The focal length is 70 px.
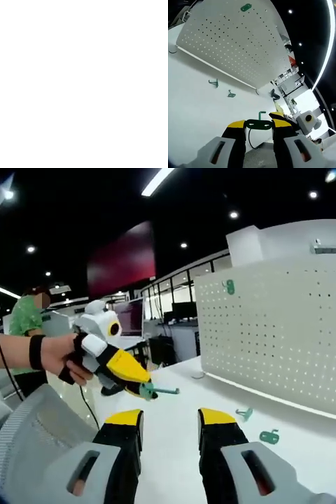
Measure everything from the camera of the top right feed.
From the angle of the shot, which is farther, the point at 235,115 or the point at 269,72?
the point at 269,72

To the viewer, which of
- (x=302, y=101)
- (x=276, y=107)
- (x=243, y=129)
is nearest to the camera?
(x=243, y=129)

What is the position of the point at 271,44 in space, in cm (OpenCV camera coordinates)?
(9.8, -21.0, 34.8)

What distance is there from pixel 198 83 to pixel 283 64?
53.9cm

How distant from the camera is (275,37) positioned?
12.19 inches

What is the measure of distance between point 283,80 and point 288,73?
24.61 inches

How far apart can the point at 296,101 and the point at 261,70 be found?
554.2 cm

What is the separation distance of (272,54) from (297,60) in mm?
4857

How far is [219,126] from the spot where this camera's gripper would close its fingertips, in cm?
17.5

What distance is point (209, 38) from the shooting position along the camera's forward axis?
23.2 cm

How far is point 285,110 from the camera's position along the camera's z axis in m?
1.201

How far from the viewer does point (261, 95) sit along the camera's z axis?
696mm

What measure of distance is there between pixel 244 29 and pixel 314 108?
6.220 meters

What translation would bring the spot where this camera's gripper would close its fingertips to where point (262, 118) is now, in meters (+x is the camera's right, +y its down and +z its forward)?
(0.060, 0.178, 0.339)

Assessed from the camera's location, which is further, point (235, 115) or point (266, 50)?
point (266, 50)

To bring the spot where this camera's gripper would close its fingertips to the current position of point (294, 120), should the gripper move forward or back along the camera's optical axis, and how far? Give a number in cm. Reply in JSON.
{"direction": "forward", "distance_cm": 7.5}

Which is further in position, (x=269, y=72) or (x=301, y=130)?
(x=269, y=72)

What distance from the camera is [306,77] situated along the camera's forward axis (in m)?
4.435

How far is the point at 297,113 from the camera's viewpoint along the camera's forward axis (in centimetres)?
441.1

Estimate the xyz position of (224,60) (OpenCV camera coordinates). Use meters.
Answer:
(-0.145, -0.118, 0.352)

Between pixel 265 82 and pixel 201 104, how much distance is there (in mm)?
523

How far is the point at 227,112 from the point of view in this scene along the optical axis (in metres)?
0.279

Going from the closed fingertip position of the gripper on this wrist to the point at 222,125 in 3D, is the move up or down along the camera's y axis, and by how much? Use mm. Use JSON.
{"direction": "down", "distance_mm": 93}

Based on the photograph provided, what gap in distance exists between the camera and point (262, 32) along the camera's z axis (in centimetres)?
27.8

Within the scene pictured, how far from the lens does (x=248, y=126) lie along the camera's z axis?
0.102 m

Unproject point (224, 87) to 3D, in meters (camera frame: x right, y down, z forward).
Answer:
(-0.139, 0.016, 0.351)

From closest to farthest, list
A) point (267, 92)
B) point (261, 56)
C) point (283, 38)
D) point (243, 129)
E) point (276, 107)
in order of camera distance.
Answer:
point (243, 129) → point (261, 56) → point (276, 107) → point (267, 92) → point (283, 38)
